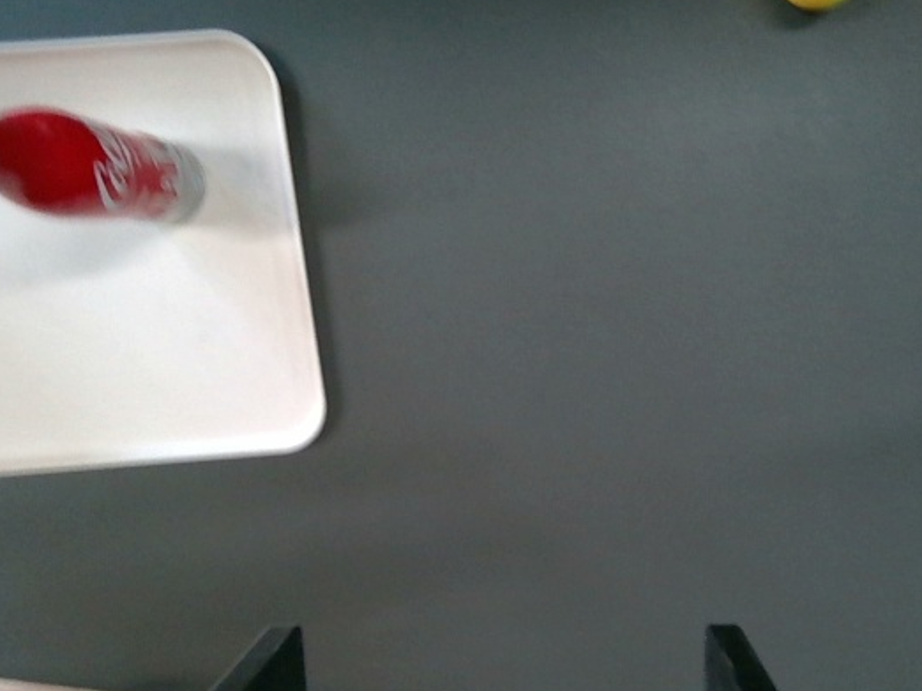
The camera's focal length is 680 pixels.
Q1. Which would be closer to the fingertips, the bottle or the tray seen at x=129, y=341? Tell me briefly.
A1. Looks like the bottle.

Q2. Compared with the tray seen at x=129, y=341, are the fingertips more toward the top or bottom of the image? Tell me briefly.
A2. The fingertips are closer to the bottom edge than the tray seen at x=129, y=341.

